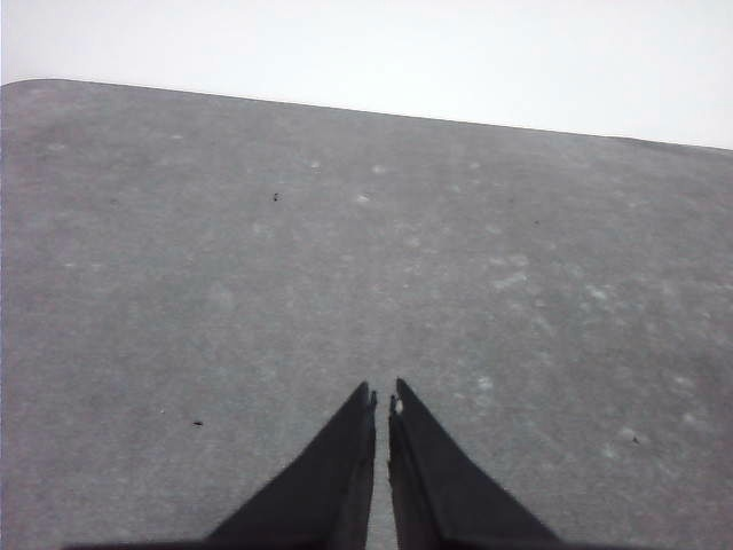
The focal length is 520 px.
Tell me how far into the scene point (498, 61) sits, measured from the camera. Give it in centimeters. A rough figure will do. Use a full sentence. The camera sees point (498, 61) at a depth of 68 centimetres.
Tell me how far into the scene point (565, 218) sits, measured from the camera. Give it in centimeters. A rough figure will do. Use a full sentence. The camera sees point (565, 218) at a depth of 50 centimetres.
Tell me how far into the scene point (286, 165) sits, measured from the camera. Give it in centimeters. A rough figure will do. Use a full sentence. The camera sees point (286, 165) at a depth of 52 centimetres.
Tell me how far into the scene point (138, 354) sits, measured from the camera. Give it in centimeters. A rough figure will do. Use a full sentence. The camera sees point (138, 354) at a depth of 28 centimetres.
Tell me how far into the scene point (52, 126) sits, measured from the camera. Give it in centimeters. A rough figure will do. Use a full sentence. The camera sees point (52, 126) at a depth of 53 centimetres.
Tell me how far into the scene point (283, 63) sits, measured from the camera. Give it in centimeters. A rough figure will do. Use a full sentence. The camera sees point (283, 63) at a depth of 67 centimetres.
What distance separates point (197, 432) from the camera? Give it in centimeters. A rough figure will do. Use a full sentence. From the lens, point (197, 432) is about 24 centimetres away.
